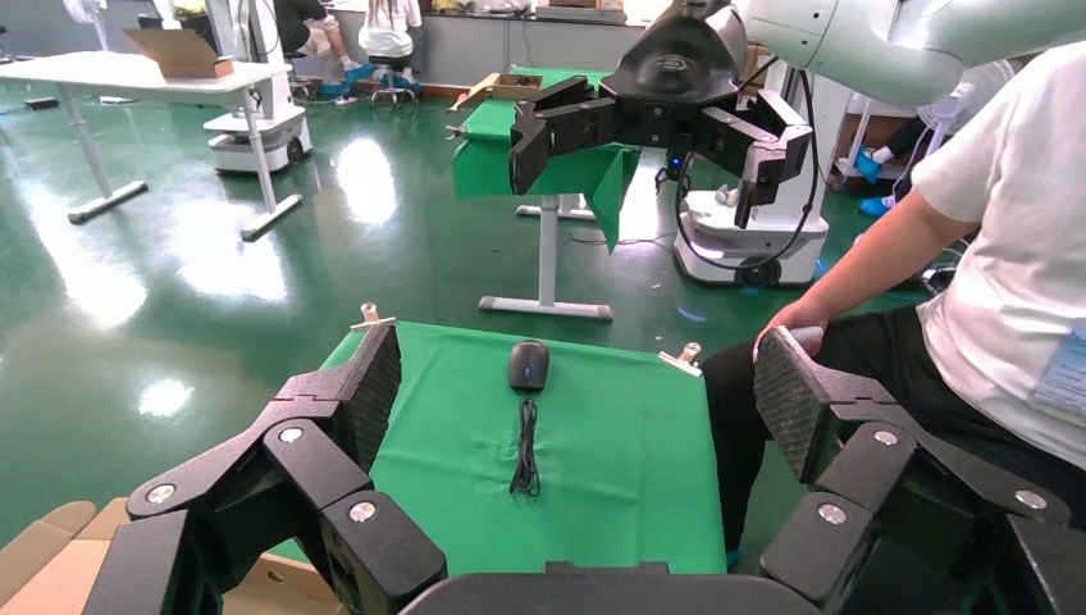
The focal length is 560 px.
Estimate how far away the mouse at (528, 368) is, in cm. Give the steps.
Physical span ≈ 8.3 cm
Endpoints: (527, 393), (531, 340)
Apparent span = √((531 − 527)² + (393 − 340)²) = 53 px
Depth = focal length × physical span ÷ apparent span = 560 × 8.3 ÷ 53 = 87.7 cm
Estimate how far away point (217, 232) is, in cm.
265.2
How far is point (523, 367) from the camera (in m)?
0.835
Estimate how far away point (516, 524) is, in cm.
63.8
